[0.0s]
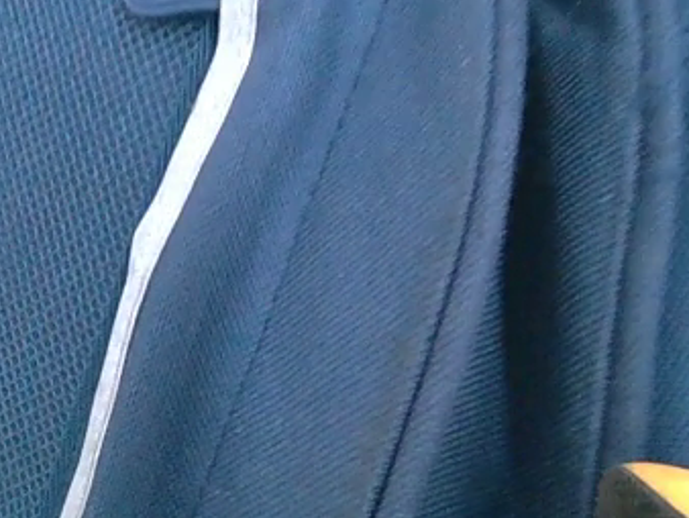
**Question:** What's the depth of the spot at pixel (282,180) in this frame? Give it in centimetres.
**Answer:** Maybe 12.3 centimeters.

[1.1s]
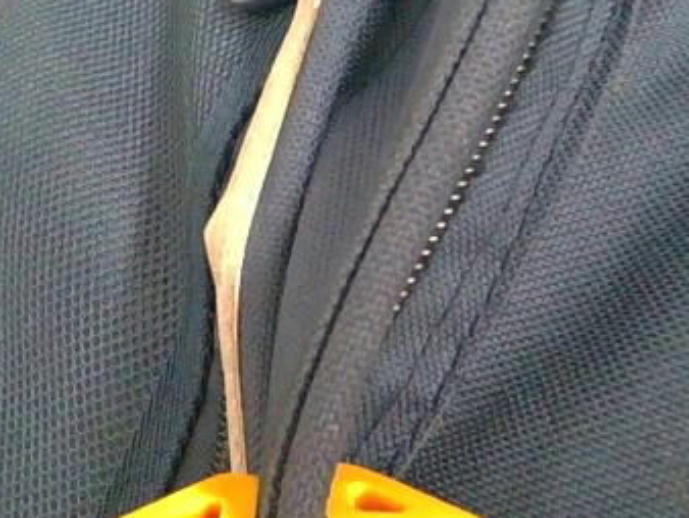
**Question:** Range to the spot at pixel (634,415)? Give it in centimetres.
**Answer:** Depth: 10.8 centimeters.

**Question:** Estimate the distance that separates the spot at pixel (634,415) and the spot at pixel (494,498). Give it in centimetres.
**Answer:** It comes to 2.1 centimeters.

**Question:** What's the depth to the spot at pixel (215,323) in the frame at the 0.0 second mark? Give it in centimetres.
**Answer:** It's roughly 12.4 centimeters from the lens.

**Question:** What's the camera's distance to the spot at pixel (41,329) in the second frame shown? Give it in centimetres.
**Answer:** The camera is 13.3 centimeters from the spot at pixel (41,329) in the second frame shown.

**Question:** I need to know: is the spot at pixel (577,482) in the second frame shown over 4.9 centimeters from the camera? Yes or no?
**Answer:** Yes

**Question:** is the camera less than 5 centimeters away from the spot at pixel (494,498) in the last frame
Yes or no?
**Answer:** No

